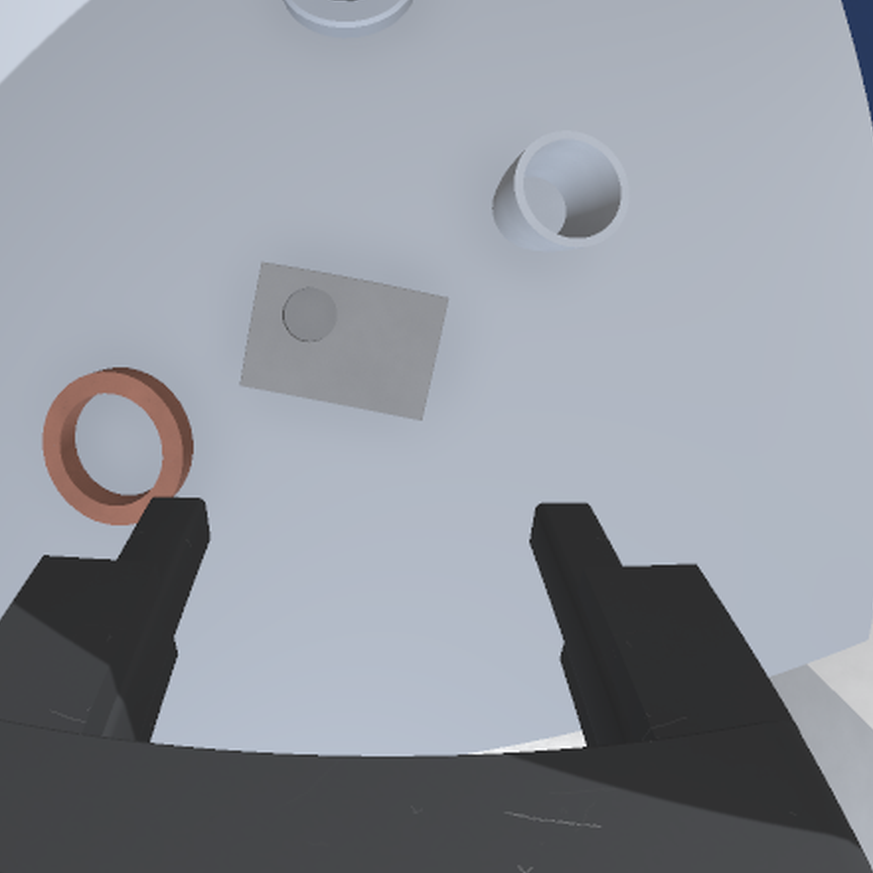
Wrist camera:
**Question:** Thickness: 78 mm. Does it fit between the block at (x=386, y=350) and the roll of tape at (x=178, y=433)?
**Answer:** no

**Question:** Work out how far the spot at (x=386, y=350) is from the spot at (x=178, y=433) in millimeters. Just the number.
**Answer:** 140

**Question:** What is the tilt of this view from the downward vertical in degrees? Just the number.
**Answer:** 14

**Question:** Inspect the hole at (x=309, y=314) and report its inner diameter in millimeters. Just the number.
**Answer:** 32

